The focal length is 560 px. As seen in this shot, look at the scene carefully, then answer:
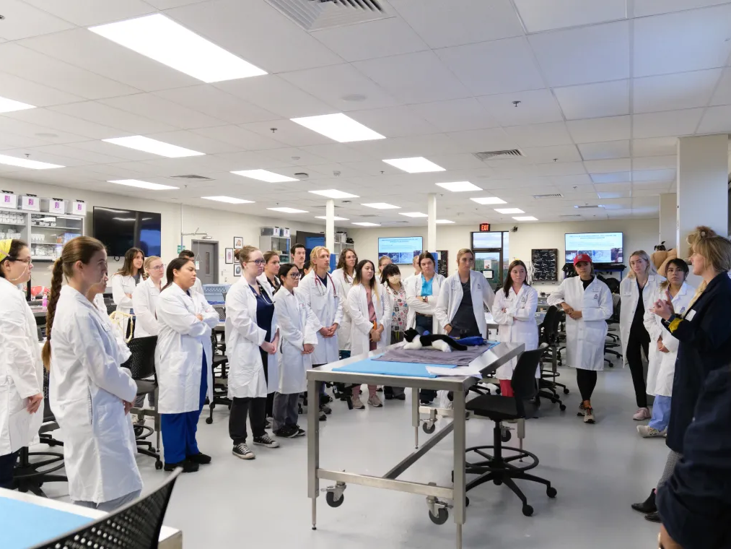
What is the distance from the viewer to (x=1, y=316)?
2.83 meters

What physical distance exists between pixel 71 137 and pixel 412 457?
530 centimetres

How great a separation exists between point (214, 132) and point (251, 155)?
1203 mm

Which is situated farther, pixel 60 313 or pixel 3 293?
pixel 3 293

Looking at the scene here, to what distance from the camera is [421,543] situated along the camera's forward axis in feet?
9.24

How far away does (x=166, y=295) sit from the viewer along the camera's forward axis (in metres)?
3.72

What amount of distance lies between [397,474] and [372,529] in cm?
31

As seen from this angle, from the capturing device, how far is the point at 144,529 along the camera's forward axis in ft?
3.36

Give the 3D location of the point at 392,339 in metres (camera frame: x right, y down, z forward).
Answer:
(0.29, 0.72, 6.24)

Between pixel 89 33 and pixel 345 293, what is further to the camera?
pixel 345 293

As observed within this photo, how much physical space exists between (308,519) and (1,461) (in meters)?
1.67

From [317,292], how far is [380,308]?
825 mm

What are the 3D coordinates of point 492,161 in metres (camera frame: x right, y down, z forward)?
(1.74, -1.55, 7.78)

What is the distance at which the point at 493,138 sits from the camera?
6.46 meters

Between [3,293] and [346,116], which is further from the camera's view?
[346,116]

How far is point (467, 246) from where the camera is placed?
17.5 meters

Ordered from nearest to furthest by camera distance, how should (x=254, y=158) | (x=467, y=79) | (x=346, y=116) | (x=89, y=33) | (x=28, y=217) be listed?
(x=89, y=33) → (x=467, y=79) → (x=346, y=116) → (x=254, y=158) → (x=28, y=217)

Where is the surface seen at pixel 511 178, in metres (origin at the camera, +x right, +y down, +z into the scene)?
(2.34, -1.55, 9.12)

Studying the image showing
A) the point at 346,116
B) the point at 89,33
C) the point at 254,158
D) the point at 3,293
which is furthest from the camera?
the point at 254,158

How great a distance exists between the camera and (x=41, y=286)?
29.7 feet

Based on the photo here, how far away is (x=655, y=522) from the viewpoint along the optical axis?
3076 mm

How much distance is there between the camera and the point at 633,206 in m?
13.0

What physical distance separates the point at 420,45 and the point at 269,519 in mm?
3091
